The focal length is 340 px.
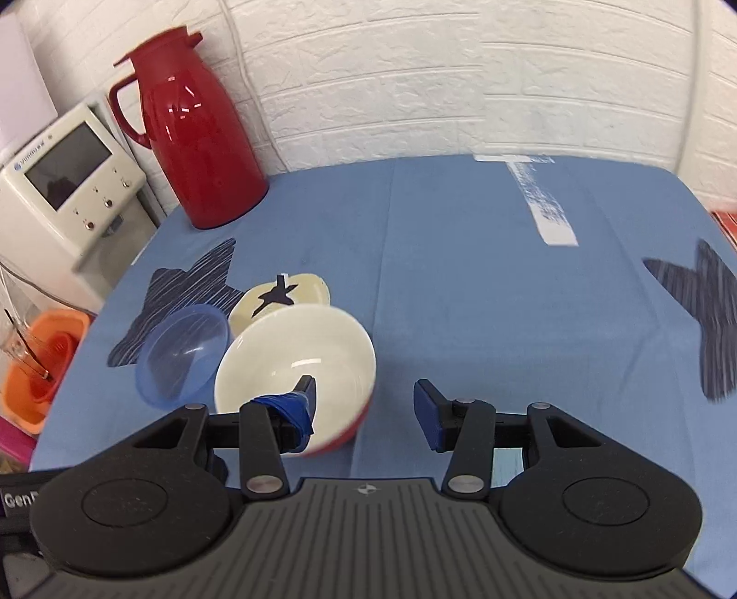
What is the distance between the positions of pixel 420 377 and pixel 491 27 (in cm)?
42.3

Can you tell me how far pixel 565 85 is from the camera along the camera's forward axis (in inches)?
13.55

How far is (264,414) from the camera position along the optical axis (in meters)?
0.088

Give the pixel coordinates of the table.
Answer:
(461, 286)

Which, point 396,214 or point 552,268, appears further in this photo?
point 396,214

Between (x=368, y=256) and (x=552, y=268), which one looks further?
(x=368, y=256)

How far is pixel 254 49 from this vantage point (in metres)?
0.370

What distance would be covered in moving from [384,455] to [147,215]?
68.7cm

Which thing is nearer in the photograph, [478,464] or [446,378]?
[478,464]

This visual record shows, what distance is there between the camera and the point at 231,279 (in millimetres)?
373

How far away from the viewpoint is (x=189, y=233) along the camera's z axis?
47.0cm

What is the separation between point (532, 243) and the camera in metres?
0.317

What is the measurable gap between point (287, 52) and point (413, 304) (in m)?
0.385

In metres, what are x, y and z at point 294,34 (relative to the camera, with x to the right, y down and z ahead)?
(-0.101, -0.359, 0.353)

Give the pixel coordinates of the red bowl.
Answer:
(295, 369)

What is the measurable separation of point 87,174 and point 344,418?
592 mm

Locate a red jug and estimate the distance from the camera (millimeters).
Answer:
(194, 138), 380 millimeters

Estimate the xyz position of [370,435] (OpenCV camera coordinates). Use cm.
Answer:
(0.1, 9.4, 22.8)

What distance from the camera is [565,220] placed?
1.087ft

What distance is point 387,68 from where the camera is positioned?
0.384 meters
